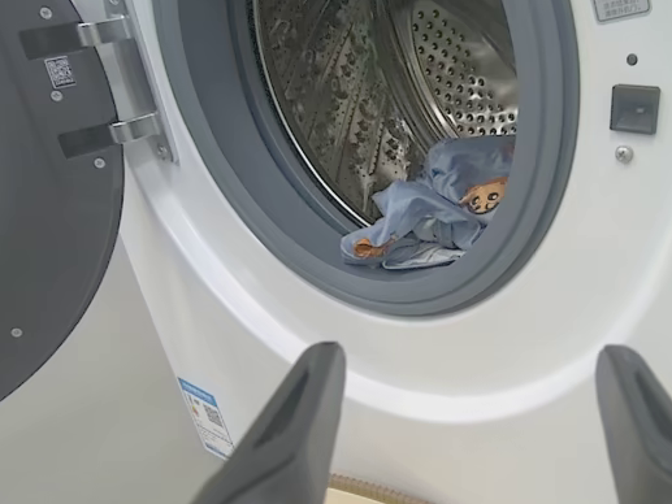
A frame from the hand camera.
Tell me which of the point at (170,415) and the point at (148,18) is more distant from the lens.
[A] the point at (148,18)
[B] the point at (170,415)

B

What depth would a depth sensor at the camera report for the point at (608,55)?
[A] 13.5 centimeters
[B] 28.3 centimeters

B

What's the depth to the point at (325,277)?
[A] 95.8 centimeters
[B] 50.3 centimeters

B

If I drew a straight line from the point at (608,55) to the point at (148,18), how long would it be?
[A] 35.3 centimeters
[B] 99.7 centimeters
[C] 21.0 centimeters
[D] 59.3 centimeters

A

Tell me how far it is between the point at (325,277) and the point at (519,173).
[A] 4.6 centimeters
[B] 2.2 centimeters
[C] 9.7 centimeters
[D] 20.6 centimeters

D

